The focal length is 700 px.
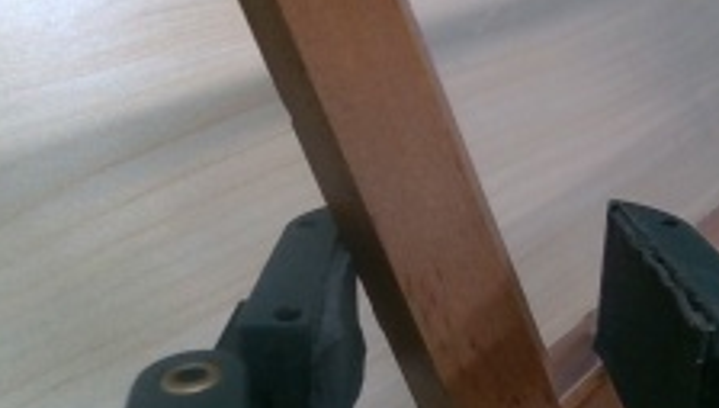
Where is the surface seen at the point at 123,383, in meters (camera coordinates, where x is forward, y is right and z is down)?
(0.146, -0.048, 0.037)

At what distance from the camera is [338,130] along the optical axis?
76 mm

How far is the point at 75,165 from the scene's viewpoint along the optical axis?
17.5cm

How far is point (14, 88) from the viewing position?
0.185m

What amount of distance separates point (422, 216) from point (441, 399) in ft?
0.075

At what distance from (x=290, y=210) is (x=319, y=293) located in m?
0.108

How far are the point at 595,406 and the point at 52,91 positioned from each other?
0.512 feet

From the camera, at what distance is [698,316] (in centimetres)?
6.9

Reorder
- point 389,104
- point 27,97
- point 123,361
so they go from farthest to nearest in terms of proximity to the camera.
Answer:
point 27,97 > point 123,361 > point 389,104

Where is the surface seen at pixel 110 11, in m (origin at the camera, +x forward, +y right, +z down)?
(0.212, -0.073, -0.057)

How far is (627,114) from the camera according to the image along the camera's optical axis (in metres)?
0.126

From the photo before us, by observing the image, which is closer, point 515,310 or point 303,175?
point 515,310

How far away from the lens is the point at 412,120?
0.267 feet

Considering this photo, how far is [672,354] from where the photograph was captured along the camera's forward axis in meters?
0.073

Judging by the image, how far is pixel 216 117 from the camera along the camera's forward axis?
19.7 centimetres

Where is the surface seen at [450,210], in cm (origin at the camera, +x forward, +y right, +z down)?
(8.4, 1.1, 0.1)

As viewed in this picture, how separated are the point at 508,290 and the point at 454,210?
1.4cm

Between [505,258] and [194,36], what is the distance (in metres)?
0.154

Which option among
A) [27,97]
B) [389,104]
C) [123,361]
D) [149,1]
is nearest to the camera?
[389,104]

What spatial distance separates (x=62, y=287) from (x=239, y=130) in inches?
2.54

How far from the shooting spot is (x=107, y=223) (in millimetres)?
168

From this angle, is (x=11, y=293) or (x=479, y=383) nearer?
(x=479, y=383)
